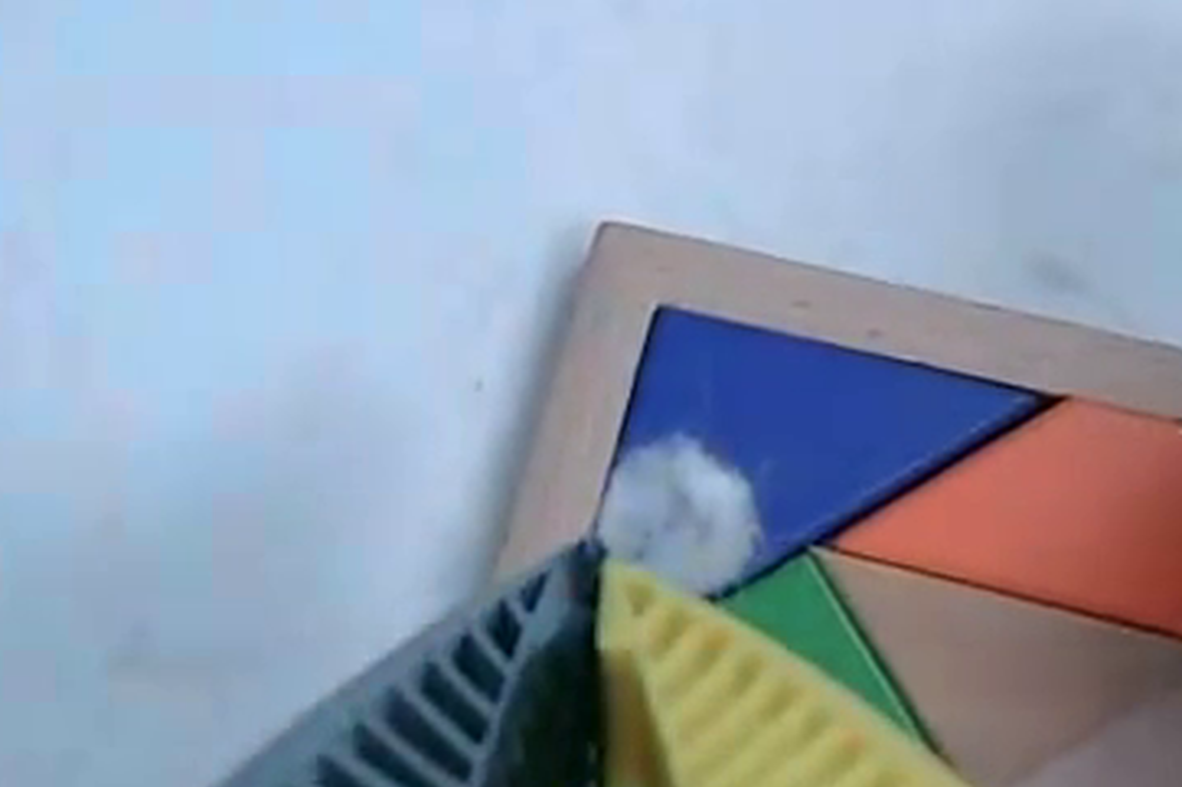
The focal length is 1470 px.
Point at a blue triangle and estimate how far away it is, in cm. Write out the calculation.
Location: (830, 426)
Edge pixels: (801, 549), (847, 351)
Span in the image = √((847 − 801)² + (549 − 351)²) = 203 px
Physical span ≈ 2.5 cm
Distance from the camera = focal length × physical span ÷ span in the image = 1470 × 2.5 ÷ 203 = 18.1 cm
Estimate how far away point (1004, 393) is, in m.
0.179
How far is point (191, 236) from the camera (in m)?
0.193
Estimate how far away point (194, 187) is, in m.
0.195
